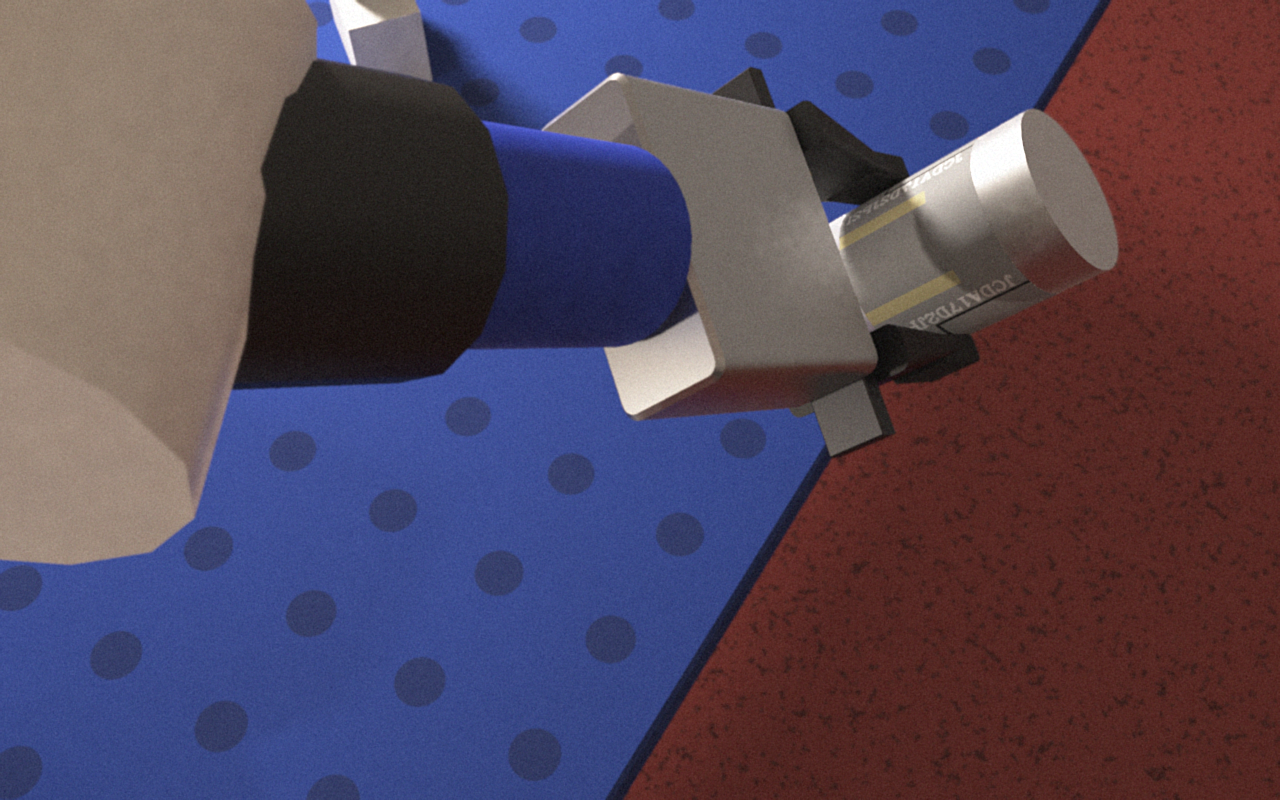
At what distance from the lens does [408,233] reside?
0.20m

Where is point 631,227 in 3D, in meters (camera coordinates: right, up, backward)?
(-0.002, 0.033, -0.246)

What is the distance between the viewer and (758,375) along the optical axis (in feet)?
0.89

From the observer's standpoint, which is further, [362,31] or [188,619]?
[362,31]

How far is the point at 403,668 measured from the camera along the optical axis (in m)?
0.50

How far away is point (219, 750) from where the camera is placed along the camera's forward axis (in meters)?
0.48

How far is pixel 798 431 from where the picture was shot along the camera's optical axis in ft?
1.82

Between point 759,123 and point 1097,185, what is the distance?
0.371ft

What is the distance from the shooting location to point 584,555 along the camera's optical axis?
522 mm

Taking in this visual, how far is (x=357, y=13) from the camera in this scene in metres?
0.62

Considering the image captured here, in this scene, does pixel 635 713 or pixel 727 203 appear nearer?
pixel 727 203

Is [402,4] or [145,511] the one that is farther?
[402,4]

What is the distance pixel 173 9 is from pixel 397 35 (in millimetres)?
482

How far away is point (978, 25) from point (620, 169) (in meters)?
0.50

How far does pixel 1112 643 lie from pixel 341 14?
111.2cm

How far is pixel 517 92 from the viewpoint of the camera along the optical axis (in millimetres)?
655

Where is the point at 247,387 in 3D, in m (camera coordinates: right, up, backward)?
(-0.063, 0.002, -0.206)

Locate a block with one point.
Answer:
[383, 35]
